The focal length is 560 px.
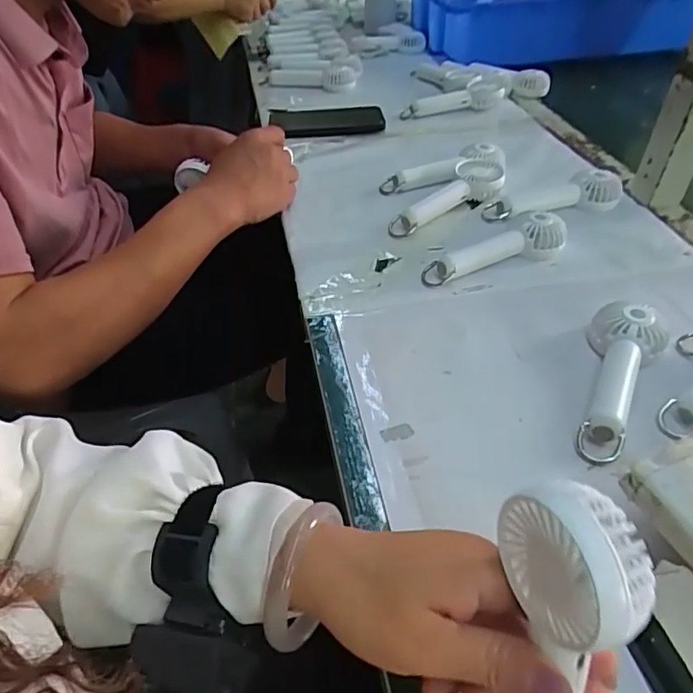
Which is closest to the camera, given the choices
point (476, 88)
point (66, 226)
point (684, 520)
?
point (684, 520)

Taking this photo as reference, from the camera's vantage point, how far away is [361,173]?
71.1 centimetres

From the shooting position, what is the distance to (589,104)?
96.7 centimetres

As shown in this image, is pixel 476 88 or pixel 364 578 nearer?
pixel 364 578

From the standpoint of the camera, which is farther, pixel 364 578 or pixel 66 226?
pixel 66 226

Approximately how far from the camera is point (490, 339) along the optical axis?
1.573 feet

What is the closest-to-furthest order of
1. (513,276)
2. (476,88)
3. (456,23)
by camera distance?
(513,276) < (476,88) < (456,23)

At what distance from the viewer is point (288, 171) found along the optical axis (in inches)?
24.24

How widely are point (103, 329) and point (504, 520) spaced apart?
0.384 meters

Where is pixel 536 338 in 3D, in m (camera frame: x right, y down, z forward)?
(0.163, -0.007, 0.484)

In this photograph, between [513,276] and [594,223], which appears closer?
[513,276]

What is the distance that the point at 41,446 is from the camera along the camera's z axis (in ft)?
1.039

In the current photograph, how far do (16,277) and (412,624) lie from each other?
1.348ft

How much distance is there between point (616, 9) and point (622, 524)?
1.098m

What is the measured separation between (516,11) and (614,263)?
0.654 meters

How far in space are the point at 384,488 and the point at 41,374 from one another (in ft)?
1.017

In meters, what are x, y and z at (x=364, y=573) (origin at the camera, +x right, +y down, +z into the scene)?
(0.008, 0.098, 0.238)

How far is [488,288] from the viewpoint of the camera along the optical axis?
53.4 centimetres

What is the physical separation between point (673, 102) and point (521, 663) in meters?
0.606

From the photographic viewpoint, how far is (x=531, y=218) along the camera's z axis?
1.880ft

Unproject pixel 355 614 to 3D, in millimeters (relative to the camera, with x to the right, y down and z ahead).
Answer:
(4, 115, 236)

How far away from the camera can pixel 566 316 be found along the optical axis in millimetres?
505

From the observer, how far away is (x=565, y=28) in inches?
41.18
